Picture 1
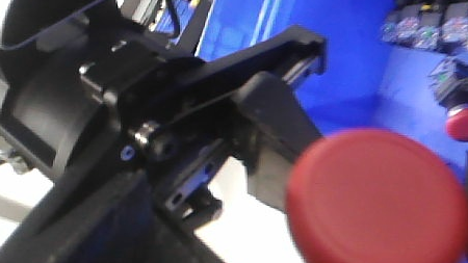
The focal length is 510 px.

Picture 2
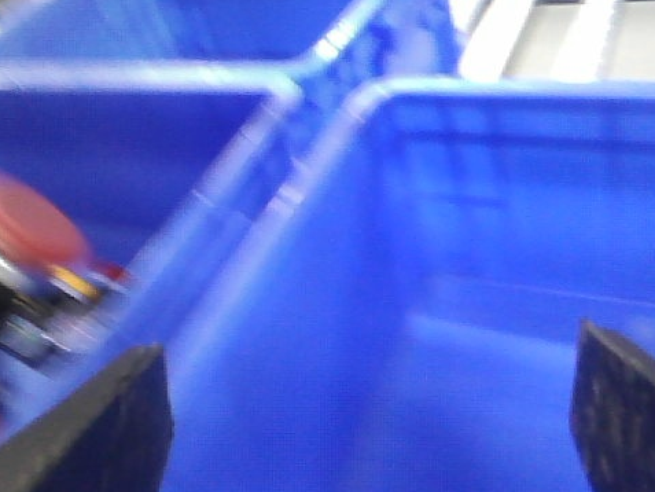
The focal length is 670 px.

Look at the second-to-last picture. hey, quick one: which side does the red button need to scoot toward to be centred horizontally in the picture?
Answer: Left
